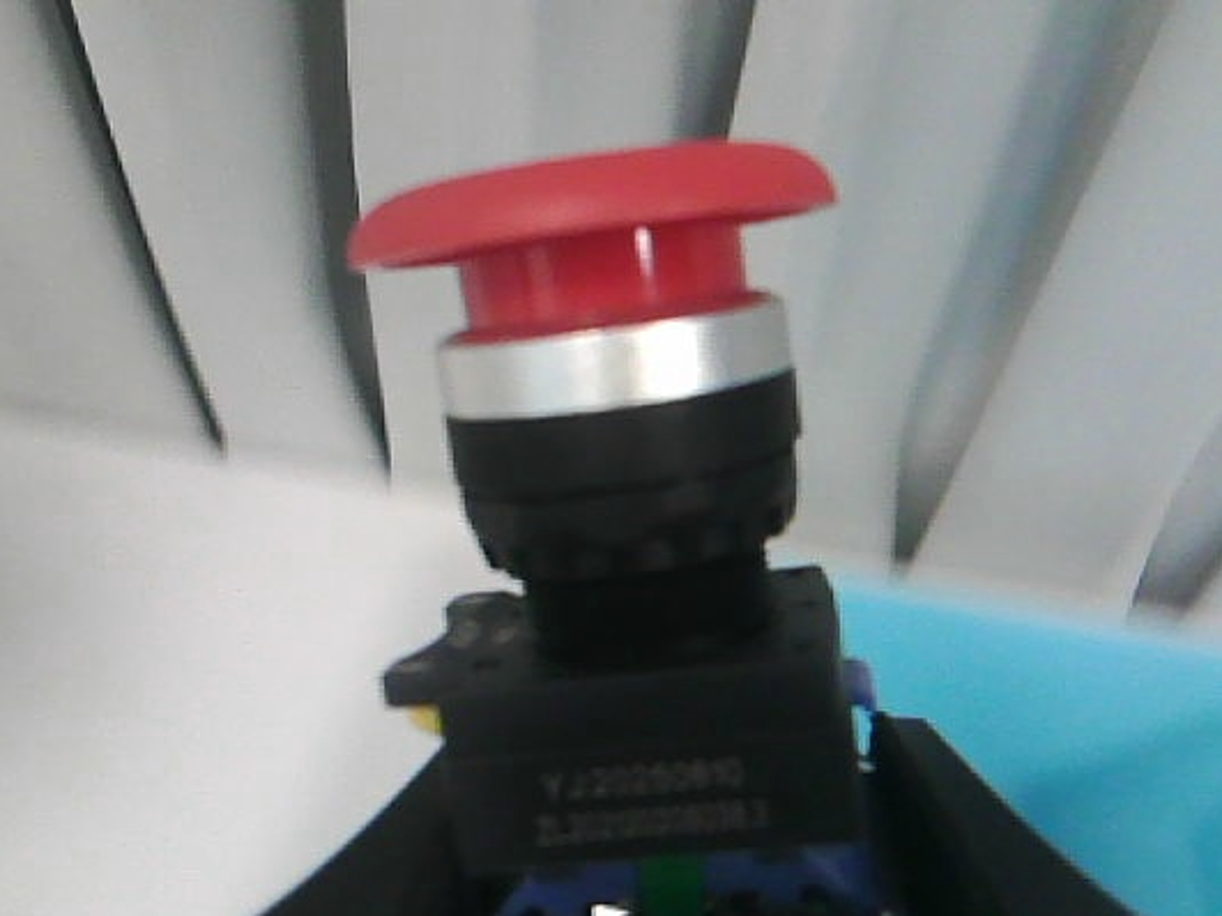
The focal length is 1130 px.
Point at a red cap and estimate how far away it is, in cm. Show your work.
Pixel: (601, 240)
Opposite edges: (407, 266), (804, 211)
Size in the image = √((804 − 407)² + (266 − 211)²) = 401 px
Physical size ≈ 3.1 cm
Distance from the camera = focal length × physical size / size in the image = 1130 × 3.1 / 401 = 8.7 cm
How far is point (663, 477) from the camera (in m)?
0.08
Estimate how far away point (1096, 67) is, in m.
0.35
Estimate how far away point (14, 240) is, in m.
0.45
